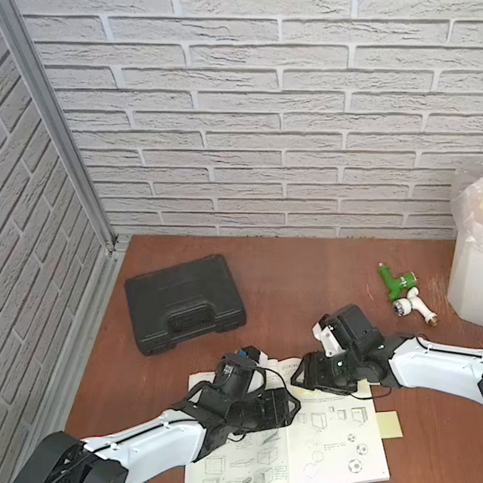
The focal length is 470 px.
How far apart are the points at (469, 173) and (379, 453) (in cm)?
57.8
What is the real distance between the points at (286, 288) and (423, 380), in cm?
53.2
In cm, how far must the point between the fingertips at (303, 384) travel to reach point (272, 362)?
8.4
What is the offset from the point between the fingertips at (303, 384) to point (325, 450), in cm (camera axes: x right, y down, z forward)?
4.2, 10.9, -6.3
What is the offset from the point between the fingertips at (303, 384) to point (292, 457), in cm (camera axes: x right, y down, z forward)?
-1.8, 11.9, -7.2
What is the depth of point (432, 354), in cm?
64.9
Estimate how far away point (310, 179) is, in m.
1.13
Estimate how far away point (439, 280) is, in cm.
115.1
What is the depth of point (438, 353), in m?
0.64
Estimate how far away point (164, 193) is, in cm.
116.1
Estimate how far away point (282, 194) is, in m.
1.16
